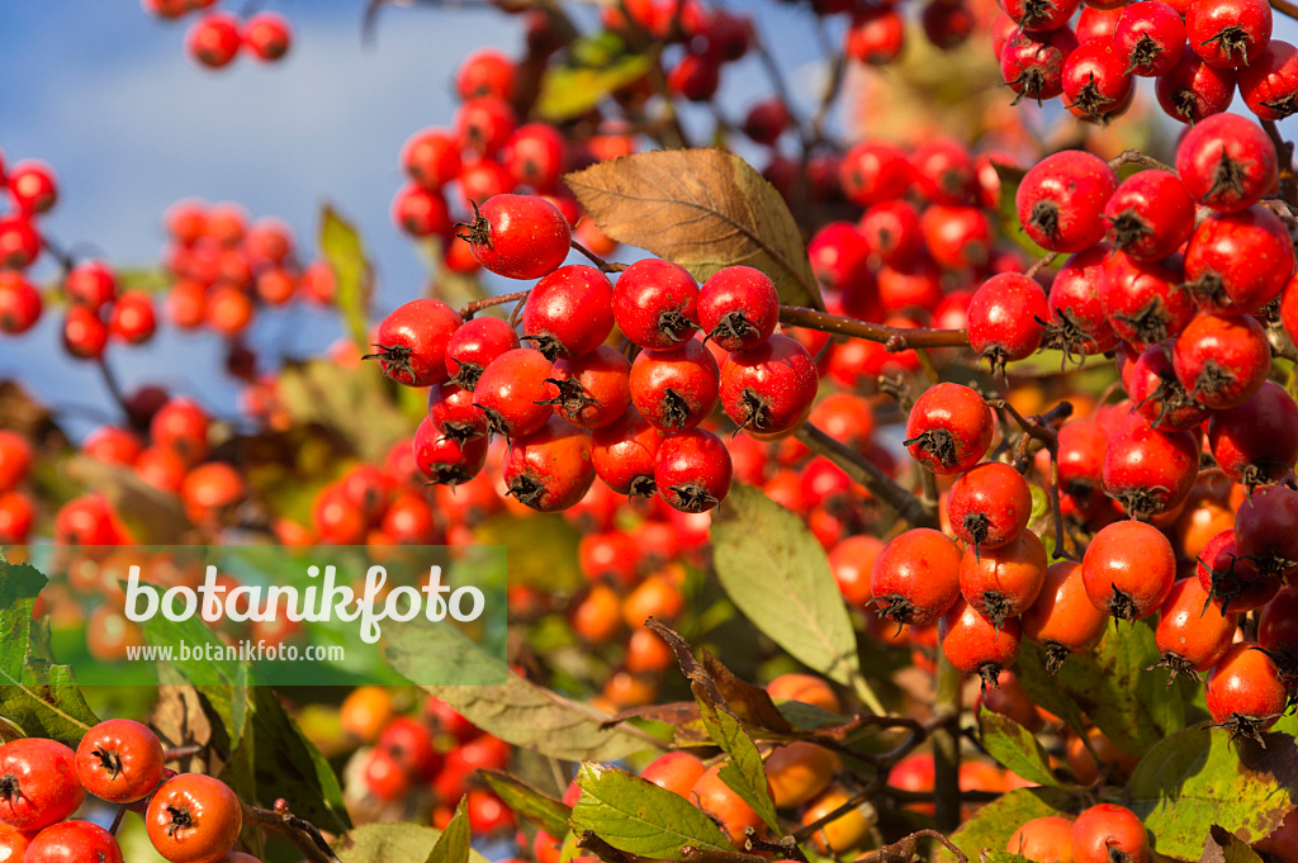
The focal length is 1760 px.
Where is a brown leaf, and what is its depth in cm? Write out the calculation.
Pixel: (699, 214)
Endpoints: (565, 175), (810, 264)
Apparent span = √((810 - 565)² + (264 - 175)²) = 261 px
Physical span ≈ 4.1 cm
Depth = focal length · physical span / apparent span = 1760 · 4.1 / 261 = 27.6 cm
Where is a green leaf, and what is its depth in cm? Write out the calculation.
Pixel: (512, 700)
Endpoints: (391, 640), (658, 747)
Apparent span = √((658 - 391)² + (747 - 640)²) = 288 px
Physical span ≈ 5.1 cm
Depth = focal length · physical span / apparent span = 1760 · 5.1 / 288 = 31.2 cm
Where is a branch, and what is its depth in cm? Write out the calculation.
Pixel: (872, 330)
Endpoints: (780, 316), (967, 345)
Apparent span = √((967 - 780)² + (345 - 316)²) = 189 px
Physical span ≈ 2.8 cm
Depth = focal length · physical span / apparent span = 1760 · 2.8 / 189 = 26.1 cm
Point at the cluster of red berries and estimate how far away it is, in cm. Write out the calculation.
Pixel: (592, 378)
Endpoints: (374, 355), (814, 385)
Apparent span = √((814 - 374)² + (385 - 355)²) = 441 px
Physical span ≈ 6.2 cm
Depth = focal length · physical span / apparent span = 1760 · 6.2 / 441 = 24.7 cm
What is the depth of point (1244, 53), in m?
0.24
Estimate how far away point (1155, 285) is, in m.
0.22
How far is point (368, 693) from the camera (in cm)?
45.7
